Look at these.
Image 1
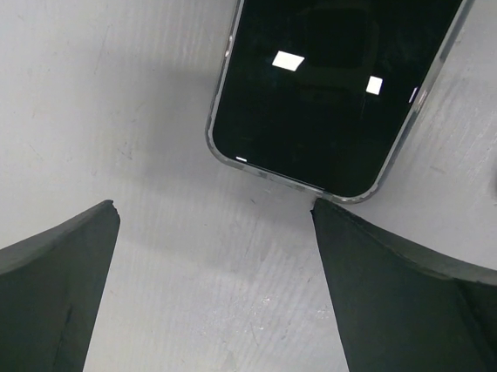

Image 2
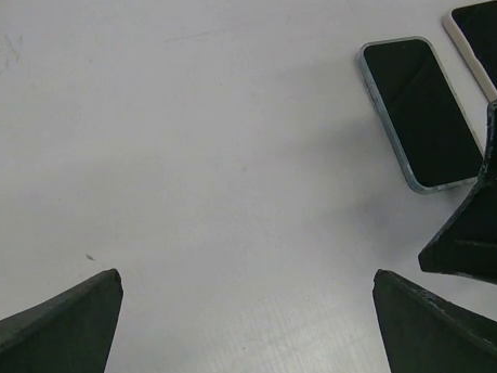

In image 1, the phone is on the right.
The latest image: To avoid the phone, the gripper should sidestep left.
